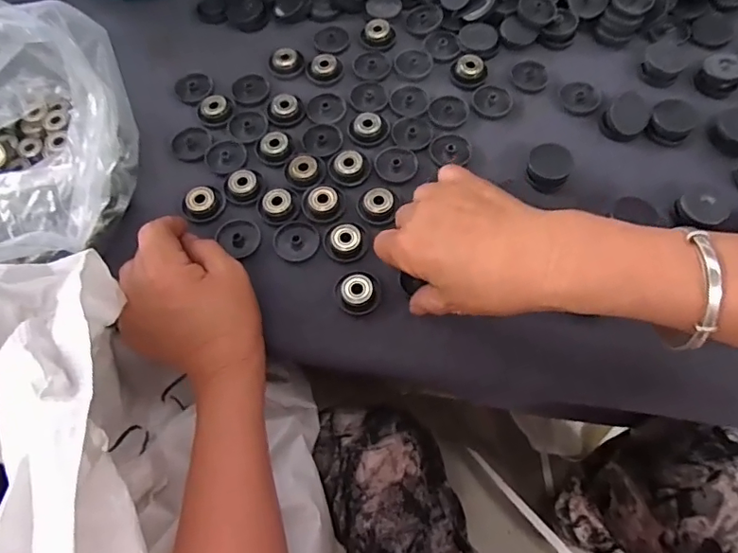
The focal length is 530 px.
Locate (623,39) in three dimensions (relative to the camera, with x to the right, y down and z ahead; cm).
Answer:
(22.7, -21.1, 48.0)

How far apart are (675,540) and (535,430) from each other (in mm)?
299

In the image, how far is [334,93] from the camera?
0.456 meters

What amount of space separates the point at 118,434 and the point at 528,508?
0.566 meters

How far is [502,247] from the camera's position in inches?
10.79

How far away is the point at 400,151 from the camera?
428 millimetres

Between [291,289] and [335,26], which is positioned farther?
[335,26]

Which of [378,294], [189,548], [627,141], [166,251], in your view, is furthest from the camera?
[627,141]

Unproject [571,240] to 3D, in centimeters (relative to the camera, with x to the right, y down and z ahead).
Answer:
(10.2, -1.8, 27.0)

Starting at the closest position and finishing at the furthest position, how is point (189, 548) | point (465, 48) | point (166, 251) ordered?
1. point (189, 548)
2. point (166, 251)
3. point (465, 48)

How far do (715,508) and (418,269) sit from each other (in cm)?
29.3

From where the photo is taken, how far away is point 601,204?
0.401m

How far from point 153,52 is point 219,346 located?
1.037ft

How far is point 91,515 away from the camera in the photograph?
206mm

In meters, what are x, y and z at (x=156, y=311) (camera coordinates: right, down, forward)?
(-0.131, 0.021, 0.321)

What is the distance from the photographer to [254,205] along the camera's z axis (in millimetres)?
410

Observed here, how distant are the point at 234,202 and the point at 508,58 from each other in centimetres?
27.4

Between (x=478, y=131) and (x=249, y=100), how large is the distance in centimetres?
19.8

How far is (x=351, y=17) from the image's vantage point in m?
0.497

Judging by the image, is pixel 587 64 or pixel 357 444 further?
pixel 587 64

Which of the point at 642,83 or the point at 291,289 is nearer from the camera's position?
the point at 291,289

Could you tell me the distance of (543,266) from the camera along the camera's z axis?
267mm

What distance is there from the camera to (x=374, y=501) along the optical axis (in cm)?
36.0
